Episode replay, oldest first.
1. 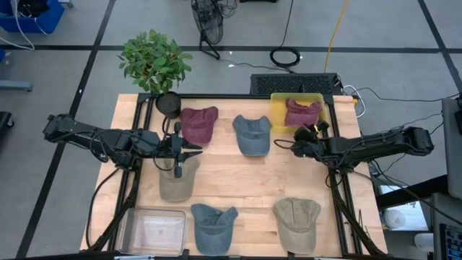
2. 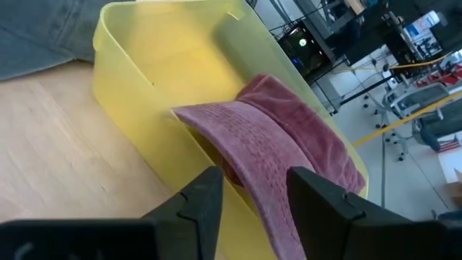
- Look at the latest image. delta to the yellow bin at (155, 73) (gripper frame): 8cm left, 3cm up, 13cm forward
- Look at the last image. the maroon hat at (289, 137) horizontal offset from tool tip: 3cm right
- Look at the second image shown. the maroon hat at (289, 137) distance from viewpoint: 17cm
